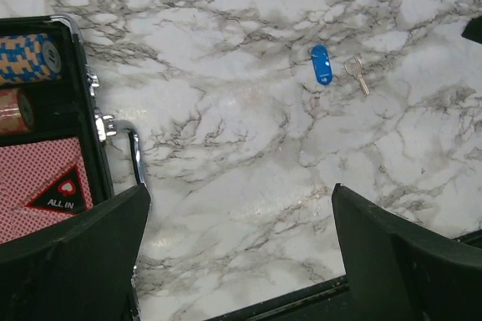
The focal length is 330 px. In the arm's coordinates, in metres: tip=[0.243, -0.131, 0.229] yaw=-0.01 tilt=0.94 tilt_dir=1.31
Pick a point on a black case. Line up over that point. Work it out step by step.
Black case: pixel (66, 112)
Where the gripper would land: (185, 175)
Gap right in the picture ≈ -0.112 m
Gap up in the picture ≈ 0.062 m
Picture right, in the arm's axes = (cos(yaw), sin(yaw)) = (cos(-0.01), sin(-0.01)) = (1.000, -0.010)
Picture up, in the arm's axes = (-sin(yaw), cos(yaw)) = (0.010, 1.000)
Move = gap right × picture right + gap up × picture up = -0.112 × (1.000, -0.010) + 0.062 × (0.010, 1.000) = (-0.111, 0.063) m
New position = tip + move = (0.243, -0.131) + (-0.111, 0.063) = (0.132, -0.068) m
Length of the move = √((-0.111)² + 0.063²) = 0.128 m
Already lined up (within 0.02 m)? 0.128 ≥ 0.02, so no
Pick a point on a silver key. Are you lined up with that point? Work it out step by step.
Silver key: pixel (354, 66)
Where the gripper would land: (185, 175)
Gap right in the picture ≈ 0.214 m
Gap up in the picture ≈ 0.136 m
Picture right, in the arm's axes = (cos(yaw), sin(yaw)) = (cos(-0.01), sin(-0.01)) = (1.000, -0.010)
Picture up, in the arm's axes = (-sin(yaw), cos(yaw)) = (0.010, 1.000)
Move = gap right × picture right + gap up × picture up = 0.214 × (1.000, -0.010) + 0.136 × (0.010, 1.000) = (0.215, 0.134) m
New position = tip + move = (0.243, -0.131) + (0.215, 0.134) = (0.458, 0.003) m
Length of the move = √(0.215² + 0.134²) = 0.253 m
Lined up (within 0.02 m)? 0.253 ≥ 0.02, so no
